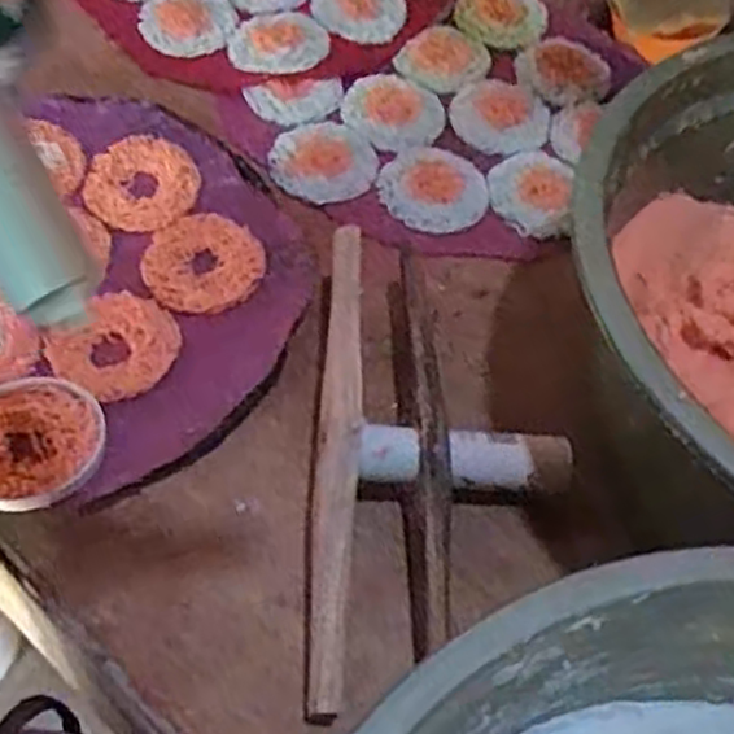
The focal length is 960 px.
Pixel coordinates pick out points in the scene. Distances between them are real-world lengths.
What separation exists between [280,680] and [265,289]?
0.252 meters

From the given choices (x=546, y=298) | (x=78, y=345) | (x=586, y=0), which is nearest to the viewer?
(x=78, y=345)

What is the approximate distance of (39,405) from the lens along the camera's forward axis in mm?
571

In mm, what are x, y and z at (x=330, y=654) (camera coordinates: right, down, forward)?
(-19, 149, 501)

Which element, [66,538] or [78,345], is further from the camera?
[78,345]

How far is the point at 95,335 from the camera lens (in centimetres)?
61.2

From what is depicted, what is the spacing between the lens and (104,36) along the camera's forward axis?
0.770 meters

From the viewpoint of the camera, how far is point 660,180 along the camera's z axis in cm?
63.9

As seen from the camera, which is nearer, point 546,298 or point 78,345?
point 78,345

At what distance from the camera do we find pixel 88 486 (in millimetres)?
538

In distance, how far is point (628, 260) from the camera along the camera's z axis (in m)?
0.590

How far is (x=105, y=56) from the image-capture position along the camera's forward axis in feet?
2.471

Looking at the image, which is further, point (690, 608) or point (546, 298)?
point (546, 298)

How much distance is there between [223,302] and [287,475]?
0.435 feet

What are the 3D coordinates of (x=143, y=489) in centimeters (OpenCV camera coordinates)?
(-12.9, 7.0, 55.5)

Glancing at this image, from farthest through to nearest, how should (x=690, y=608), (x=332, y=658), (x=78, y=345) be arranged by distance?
(x=78, y=345), (x=332, y=658), (x=690, y=608)

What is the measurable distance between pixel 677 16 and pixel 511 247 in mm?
343

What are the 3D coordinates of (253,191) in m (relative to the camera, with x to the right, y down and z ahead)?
(-0.083, -0.129, 0.699)

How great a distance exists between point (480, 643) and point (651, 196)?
389 millimetres

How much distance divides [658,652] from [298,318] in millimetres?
312

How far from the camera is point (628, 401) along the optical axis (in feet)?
1.741

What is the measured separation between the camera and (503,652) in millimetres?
356

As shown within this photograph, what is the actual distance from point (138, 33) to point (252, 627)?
0.498 meters
